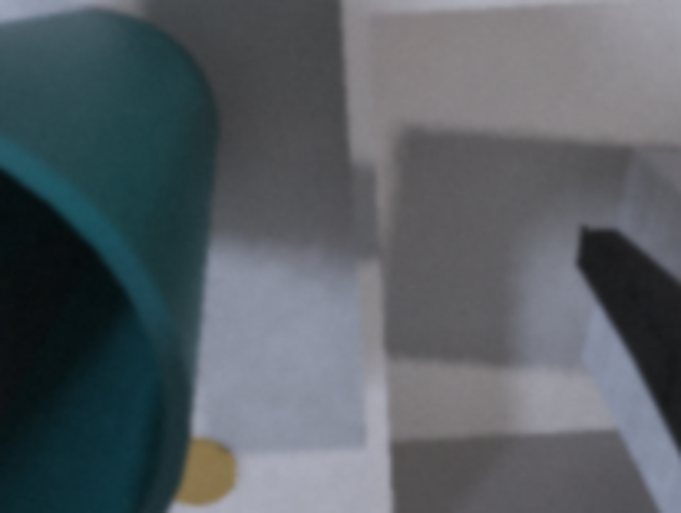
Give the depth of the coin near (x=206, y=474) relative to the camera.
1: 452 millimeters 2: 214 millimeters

2

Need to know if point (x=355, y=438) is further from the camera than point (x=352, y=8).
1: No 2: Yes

2

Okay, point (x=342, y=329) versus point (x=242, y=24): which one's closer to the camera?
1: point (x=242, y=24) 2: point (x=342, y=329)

1

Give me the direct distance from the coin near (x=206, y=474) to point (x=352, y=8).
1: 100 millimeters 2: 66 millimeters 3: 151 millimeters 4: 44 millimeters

3

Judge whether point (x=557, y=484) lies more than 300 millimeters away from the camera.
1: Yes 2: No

2

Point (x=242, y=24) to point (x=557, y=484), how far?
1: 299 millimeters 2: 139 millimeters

2

